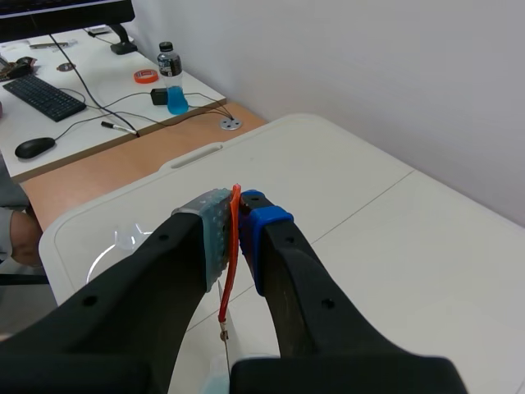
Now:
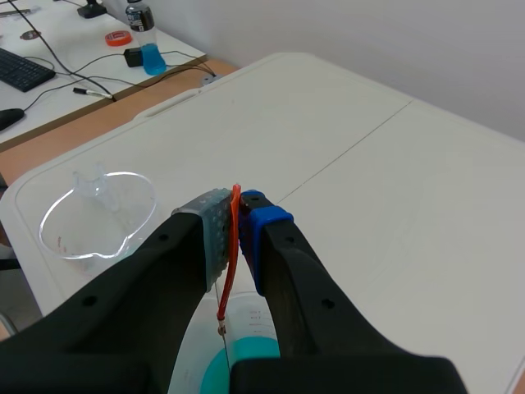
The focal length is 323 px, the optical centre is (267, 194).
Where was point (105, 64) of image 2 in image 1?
[132, 101]
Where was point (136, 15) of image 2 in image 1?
[166, 62]
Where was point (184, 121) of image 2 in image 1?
[206, 175]
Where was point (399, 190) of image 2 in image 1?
[395, 257]
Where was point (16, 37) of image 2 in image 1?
[53, 68]
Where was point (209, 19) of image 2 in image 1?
[232, 68]
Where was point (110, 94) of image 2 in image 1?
[134, 130]
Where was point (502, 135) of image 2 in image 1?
[492, 211]
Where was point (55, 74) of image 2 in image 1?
[86, 106]
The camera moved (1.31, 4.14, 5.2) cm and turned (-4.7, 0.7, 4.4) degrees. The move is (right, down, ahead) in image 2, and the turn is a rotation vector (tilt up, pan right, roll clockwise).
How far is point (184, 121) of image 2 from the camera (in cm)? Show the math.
Match in image 1: (206, 175)
Lens distortion: small
Corrected for the turn = (206, 175) rotated by (4.7, -0.7, -4.4) degrees = (199, 153)
Disparity in y = 153 − 121 = 32 px
Pixels from centre = 153 − 194 = -41 px
Depth = (focal length × move down − pixels from centre × move ahead) ÷ disparity = (323 × 4.14 − (-41) × 5.2) ÷ 32 = (1337.22 − (-213.2)) ÷ 32 = 1550.42 ÷ 32 = 48.5 cm
